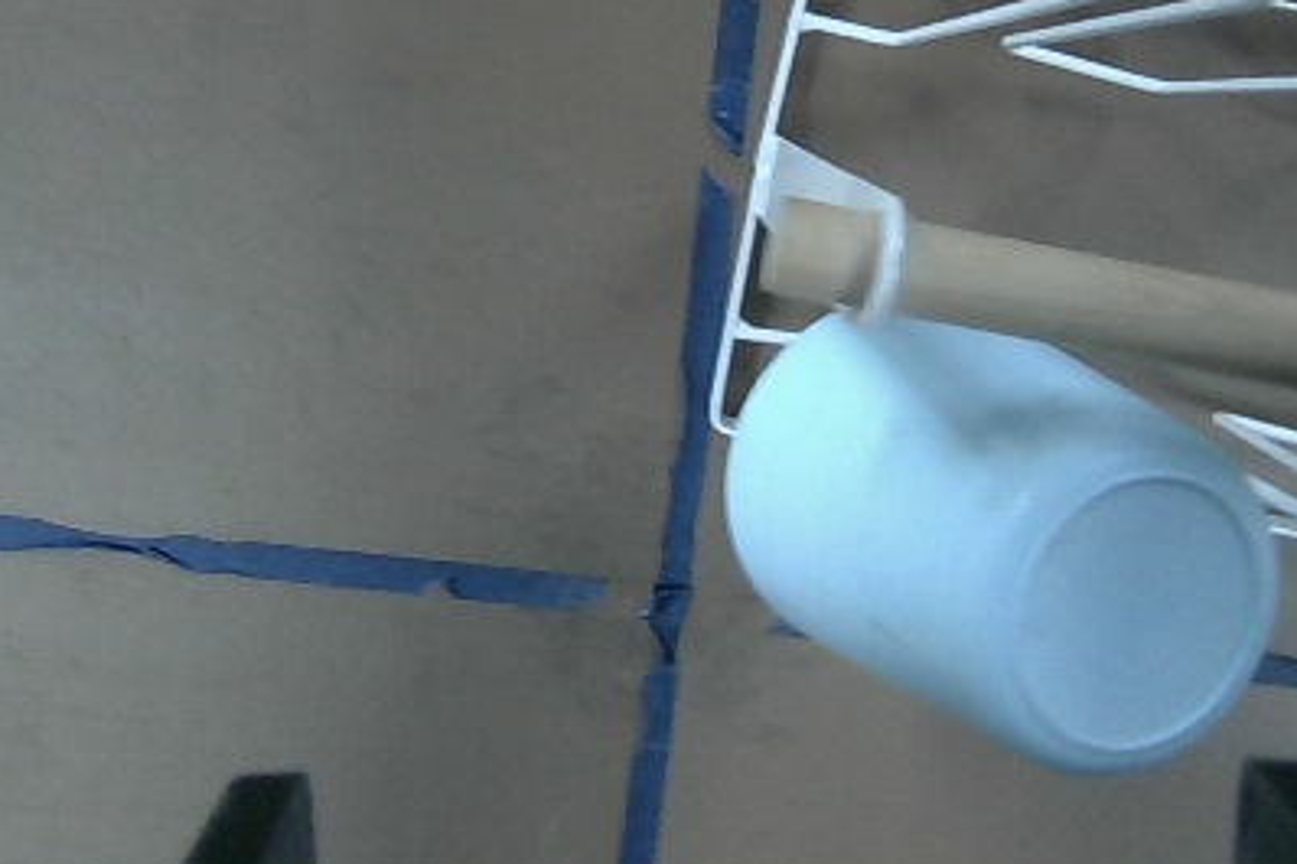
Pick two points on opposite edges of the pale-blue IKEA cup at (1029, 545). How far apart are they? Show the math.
Actual span ≈ 10.4 cm
Edges: (750, 398), (1254, 664)
Span in the image = √((1254 - 750)² + (664 - 398)²) = 570 px
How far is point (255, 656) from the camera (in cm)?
39.5
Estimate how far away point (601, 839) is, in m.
0.403
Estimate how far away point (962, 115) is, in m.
0.379
